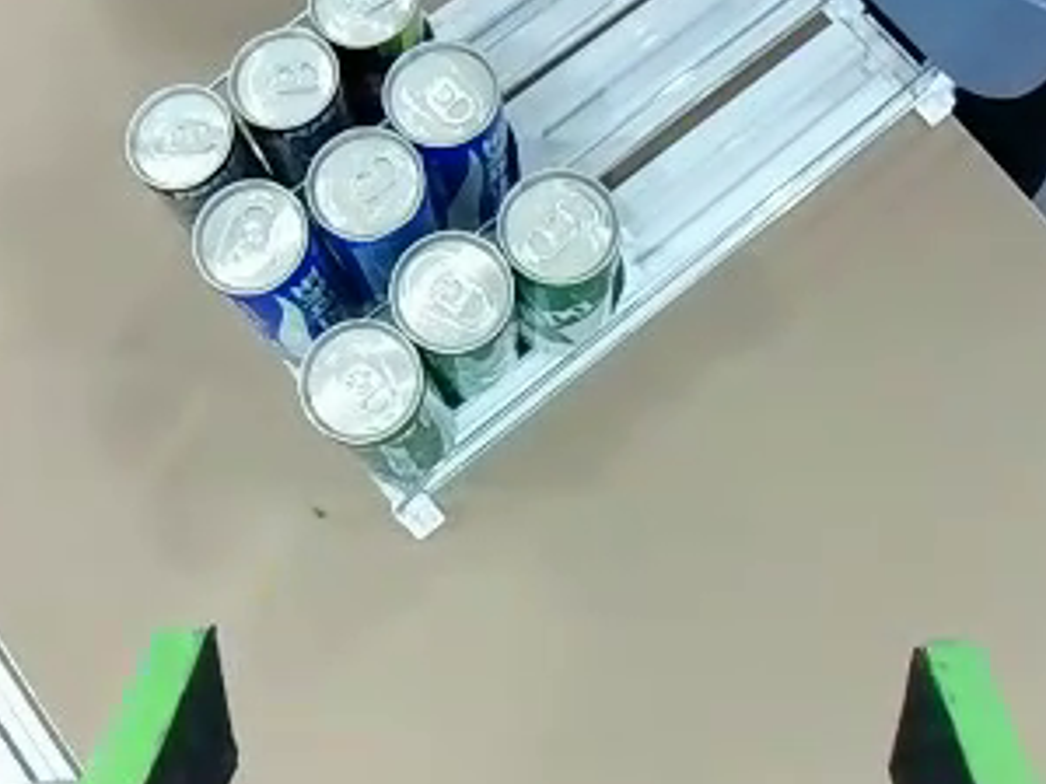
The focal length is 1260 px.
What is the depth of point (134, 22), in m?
0.713
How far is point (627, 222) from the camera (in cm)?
66.6
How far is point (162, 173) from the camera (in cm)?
55.5
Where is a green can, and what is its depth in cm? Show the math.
Pixel: (561, 222)
Edge pixels: (509, 257), (620, 257)
Size in pixels = 620 - 509 = 111 px
Actual size ≈ 4.7 cm
Depth = focal length × actual size / size in pixels = 1260 × 4.7 / 111 = 53.4 cm
